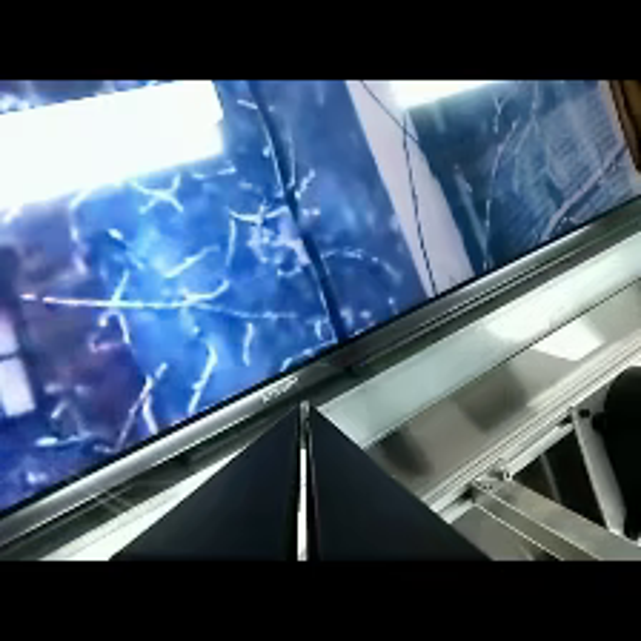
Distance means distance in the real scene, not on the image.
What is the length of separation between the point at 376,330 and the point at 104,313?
0.607 ft

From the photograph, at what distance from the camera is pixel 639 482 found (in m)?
0.539

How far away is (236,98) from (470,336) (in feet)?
0.778

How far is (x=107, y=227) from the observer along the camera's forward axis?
373 mm

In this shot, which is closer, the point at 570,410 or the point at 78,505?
the point at 78,505

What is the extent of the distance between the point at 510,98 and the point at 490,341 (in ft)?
0.627

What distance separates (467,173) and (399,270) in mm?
100

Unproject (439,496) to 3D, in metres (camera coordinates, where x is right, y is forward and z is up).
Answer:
(0.096, 0.471, -0.113)

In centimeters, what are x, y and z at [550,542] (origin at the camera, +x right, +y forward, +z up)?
(15.7, 42.8, -13.1)

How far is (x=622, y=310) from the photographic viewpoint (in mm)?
594

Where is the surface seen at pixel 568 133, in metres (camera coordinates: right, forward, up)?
(0.221, 0.565, 0.164)

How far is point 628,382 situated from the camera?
548mm

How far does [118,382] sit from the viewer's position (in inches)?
14.79

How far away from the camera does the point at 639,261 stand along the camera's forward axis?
600 millimetres

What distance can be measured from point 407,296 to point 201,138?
6.95 inches

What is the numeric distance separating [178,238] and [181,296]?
0.108 ft

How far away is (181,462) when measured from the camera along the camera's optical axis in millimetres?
391

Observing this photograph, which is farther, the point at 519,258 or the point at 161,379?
the point at 519,258

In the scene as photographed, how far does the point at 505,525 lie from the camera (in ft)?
1.571

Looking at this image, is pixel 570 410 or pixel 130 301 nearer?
pixel 130 301

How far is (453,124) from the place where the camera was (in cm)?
50.4
